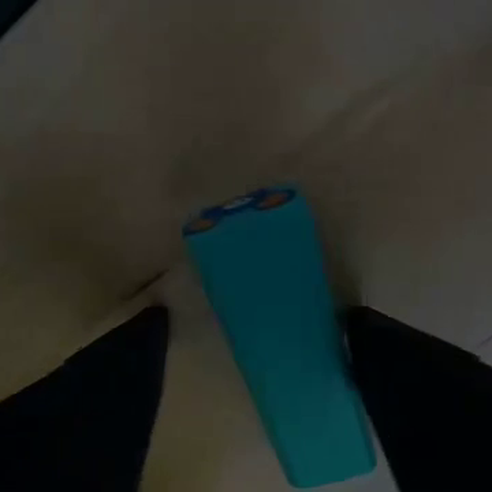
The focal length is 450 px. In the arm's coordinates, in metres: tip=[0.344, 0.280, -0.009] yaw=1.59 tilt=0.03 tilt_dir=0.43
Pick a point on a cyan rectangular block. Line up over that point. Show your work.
Cyan rectangular block: pixel (280, 335)
Where the gripper would land: (260, 323)
Error right in the picture ≈ 0.001 m
Error up in the picture ≈ 0.010 m (measured parallel to the ground, though from here the point appears below the landing spot)
Picture right, in the arm's axes = (cos(yaw), sin(yaw)) = (cos(1.59), sin(1.59)) = (-0.019, 1.000)
Picture up, in the arm's axes = (-sin(yaw), cos(yaw)) = (-1.000, -0.019)
Move = error right × picture right + error up × picture up = 0.001 × (-0.019, 1.000) + 0.010 × (-1.000, -0.019) = (-0.010, 0.001) m
Target = tip + move = (0.344, 0.280) + (-0.010, 0.001) = (0.334, 0.281) m
Length of the move = √((-0.010)² + 0.001²) = 0.010 m
Lined up to begin with (within 0.02 m)? 0.010 < 0.02, so yes
